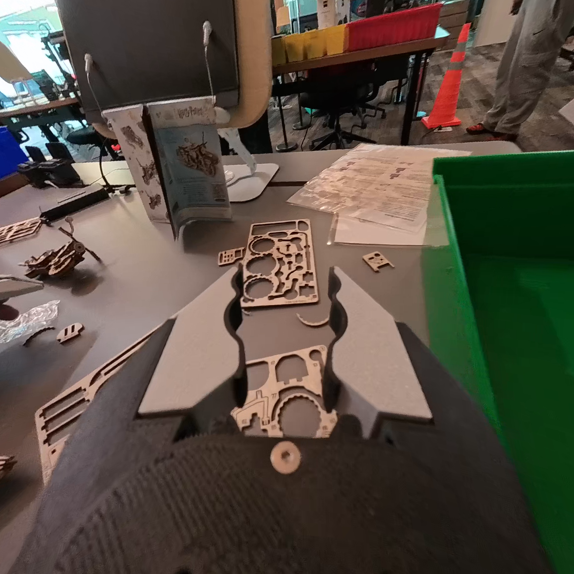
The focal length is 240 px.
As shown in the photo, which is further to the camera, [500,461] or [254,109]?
[254,109]

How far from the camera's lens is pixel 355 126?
277.0 cm

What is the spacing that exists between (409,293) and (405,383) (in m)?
0.205

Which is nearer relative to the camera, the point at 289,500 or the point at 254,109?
the point at 289,500

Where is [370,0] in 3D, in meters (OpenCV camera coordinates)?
(0.477, -1.643, 1.412)

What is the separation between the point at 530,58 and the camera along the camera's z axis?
1.649 meters

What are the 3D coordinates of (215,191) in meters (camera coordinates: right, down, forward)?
(-0.113, -0.151, 0.388)

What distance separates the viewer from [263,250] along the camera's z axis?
1.110 feet

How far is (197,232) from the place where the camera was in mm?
398

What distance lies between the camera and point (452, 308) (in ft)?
0.438

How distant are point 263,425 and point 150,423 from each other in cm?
14.4

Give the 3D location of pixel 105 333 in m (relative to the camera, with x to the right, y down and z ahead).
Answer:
(-0.206, 0.052, 0.277)

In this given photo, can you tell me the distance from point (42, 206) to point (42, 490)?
0.586m

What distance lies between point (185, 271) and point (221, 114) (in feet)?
0.733

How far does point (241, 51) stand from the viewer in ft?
1.020

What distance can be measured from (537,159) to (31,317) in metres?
0.557

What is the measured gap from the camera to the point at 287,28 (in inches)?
104.19

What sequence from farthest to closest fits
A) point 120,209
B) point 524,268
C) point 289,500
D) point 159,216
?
1. point 120,209
2. point 159,216
3. point 524,268
4. point 289,500

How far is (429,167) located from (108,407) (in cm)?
53.1

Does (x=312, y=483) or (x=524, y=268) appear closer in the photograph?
(x=312, y=483)

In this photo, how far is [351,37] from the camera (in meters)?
1.223

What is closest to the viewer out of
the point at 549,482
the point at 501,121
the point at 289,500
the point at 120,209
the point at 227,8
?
the point at 289,500

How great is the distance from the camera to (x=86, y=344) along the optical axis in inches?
10.62
